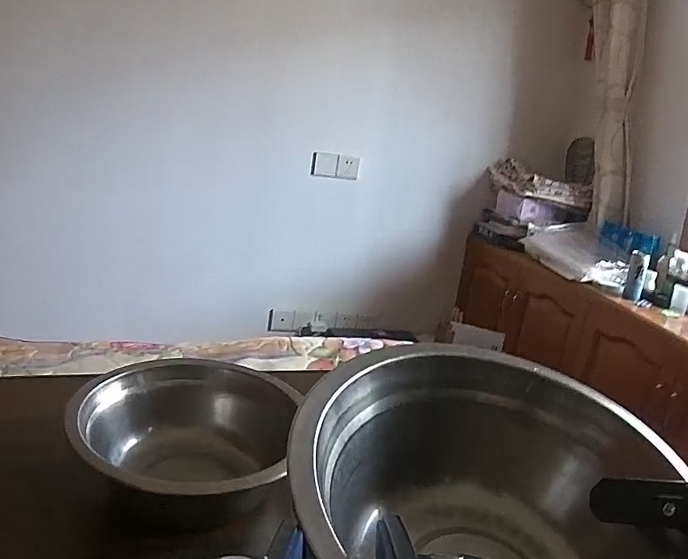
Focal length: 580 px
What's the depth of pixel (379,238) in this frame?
About 2078 millimetres from the camera.
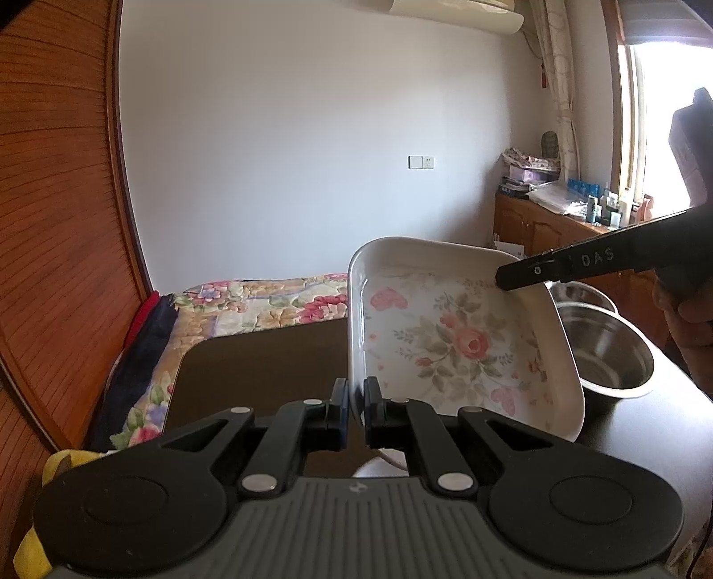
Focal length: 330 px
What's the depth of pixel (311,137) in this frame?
About 1673 millimetres from the camera.
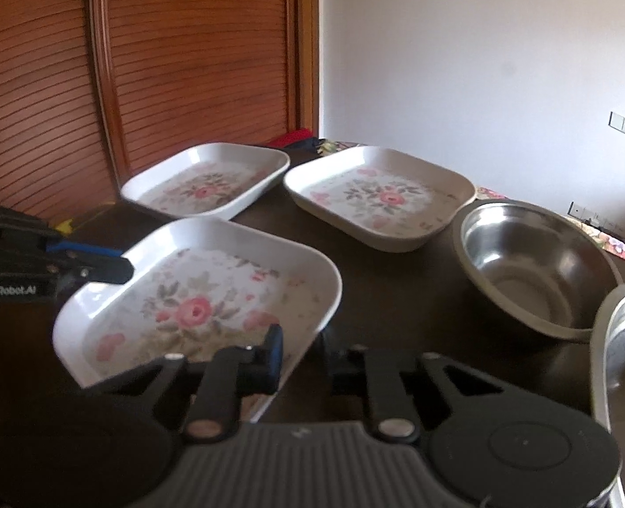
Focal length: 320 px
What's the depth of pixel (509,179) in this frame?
About 1562 millimetres from the camera.
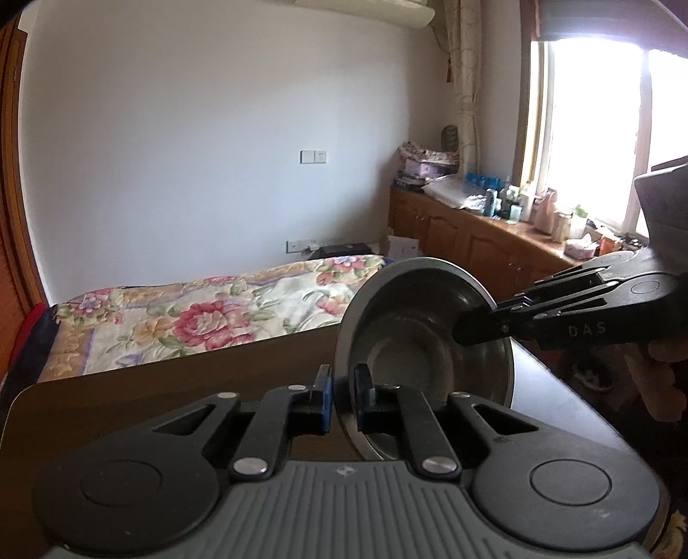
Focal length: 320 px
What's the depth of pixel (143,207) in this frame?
About 1485 millimetres from the camera.
